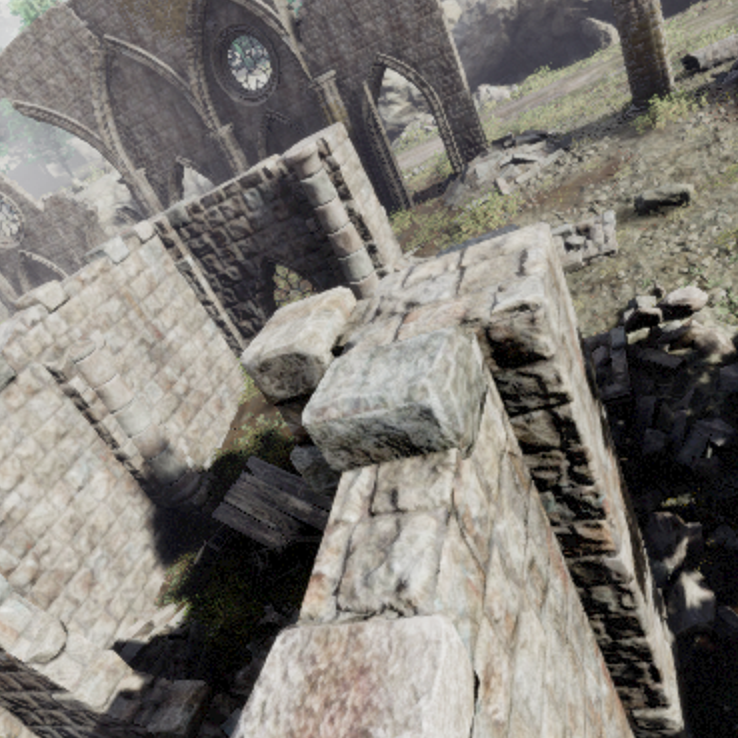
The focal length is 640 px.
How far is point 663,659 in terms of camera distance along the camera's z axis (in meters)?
5.33

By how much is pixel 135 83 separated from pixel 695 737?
2277 cm

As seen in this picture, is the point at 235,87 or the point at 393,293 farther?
the point at 235,87

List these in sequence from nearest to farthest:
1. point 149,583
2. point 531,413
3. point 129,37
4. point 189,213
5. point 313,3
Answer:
point 531,413
point 149,583
point 189,213
point 313,3
point 129,37

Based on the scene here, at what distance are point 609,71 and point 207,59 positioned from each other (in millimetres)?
13509

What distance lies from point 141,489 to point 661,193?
12450 mm

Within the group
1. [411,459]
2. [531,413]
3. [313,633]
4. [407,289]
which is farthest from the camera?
[407,289]

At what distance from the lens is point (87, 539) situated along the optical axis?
1185cm

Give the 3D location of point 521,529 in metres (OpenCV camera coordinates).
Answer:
(0.88, 0.94, 3.66)

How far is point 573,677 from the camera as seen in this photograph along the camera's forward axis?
4006 mm

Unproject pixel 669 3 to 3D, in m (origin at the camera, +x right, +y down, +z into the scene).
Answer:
(12.05, -14.56, 27.08)

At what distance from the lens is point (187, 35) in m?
19.9

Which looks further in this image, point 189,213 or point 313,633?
point 189,213

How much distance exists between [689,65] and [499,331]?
1851 cm

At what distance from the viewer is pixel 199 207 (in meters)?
15.4

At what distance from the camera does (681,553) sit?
25.6 ft

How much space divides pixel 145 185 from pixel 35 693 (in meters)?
18.3

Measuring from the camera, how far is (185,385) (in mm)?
15371

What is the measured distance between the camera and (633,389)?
963 centimetres

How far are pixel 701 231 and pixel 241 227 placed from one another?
32.4 feet

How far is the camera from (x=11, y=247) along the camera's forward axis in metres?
25.1

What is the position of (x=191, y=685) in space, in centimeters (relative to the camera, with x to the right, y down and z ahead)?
(-268, 478, 926)
